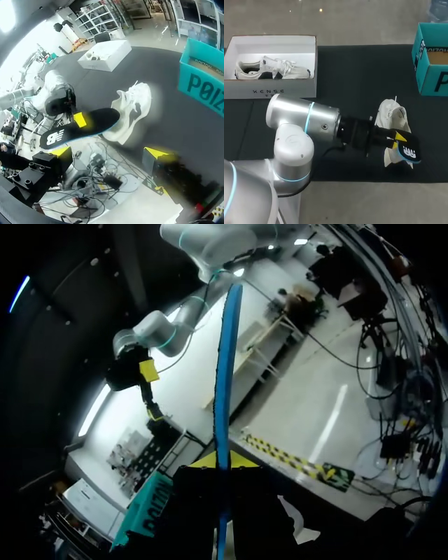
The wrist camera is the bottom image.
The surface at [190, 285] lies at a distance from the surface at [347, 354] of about 3.60 m.
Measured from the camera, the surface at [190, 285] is 2.85 m away.
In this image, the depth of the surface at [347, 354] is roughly 1.33 m.
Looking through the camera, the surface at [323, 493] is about 0.65 m away.
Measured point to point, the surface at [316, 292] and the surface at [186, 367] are 5.18 m apart.
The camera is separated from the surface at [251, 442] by 2.00 m.
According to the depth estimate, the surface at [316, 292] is 3.57 m from the camera.
